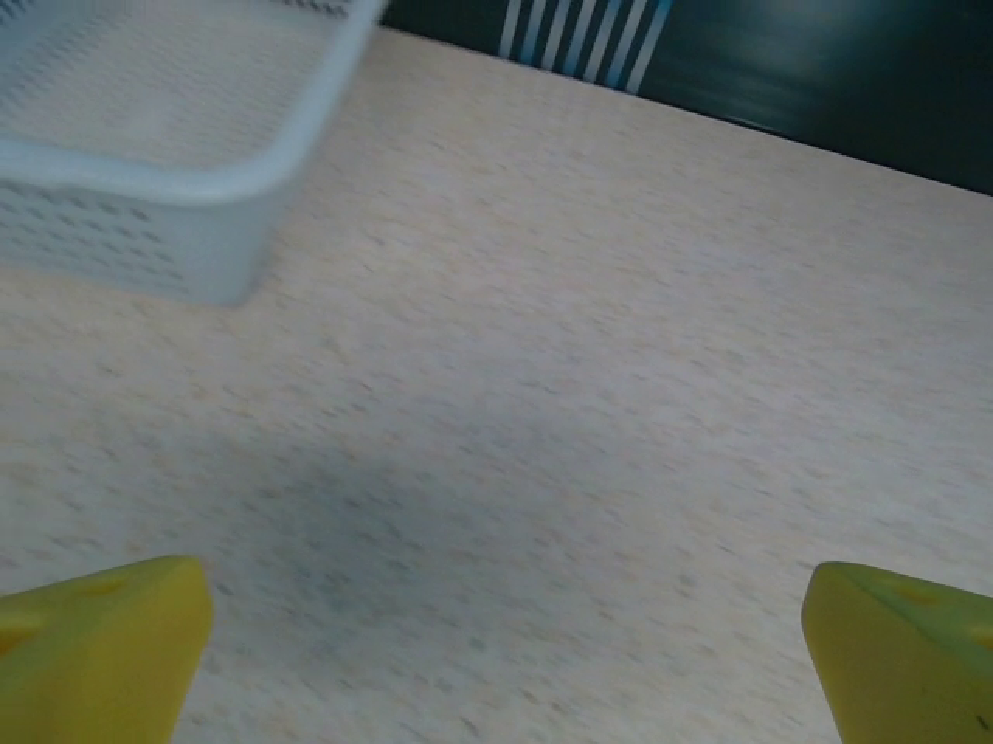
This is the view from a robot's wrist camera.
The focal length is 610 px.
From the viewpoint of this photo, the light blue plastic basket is 34 cm away.
